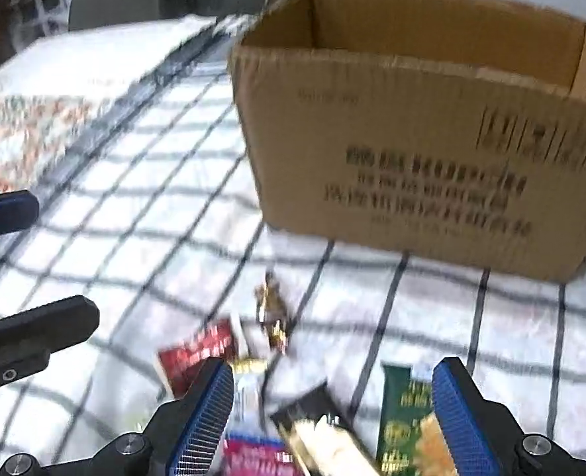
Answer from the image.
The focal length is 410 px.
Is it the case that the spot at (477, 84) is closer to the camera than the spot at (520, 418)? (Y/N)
Y
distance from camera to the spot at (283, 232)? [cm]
~31.7 cm
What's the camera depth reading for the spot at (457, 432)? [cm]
~9.1 cm
